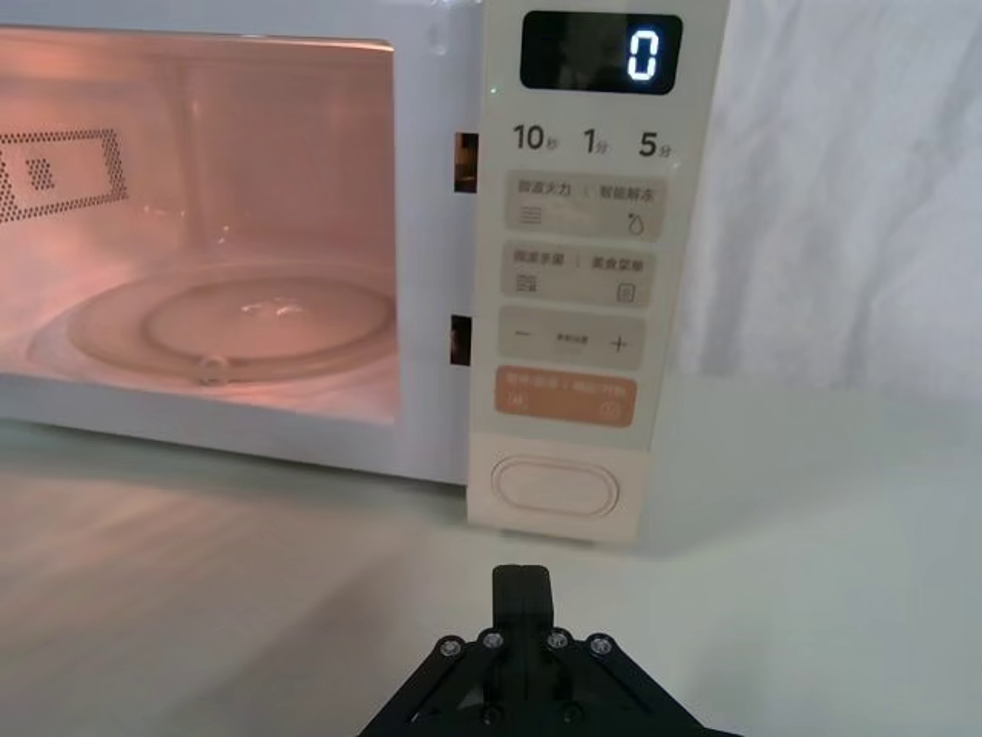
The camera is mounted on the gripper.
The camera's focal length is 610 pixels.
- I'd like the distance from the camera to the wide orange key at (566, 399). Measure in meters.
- 0.256 meters, roughly.
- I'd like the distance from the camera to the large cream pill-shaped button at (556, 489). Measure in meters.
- 0.275 meters, roughly.
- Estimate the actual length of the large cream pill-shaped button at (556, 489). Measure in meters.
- That's around 0.058 meters.
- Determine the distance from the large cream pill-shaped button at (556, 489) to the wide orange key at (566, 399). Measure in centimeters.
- approx 4.6 centimeters
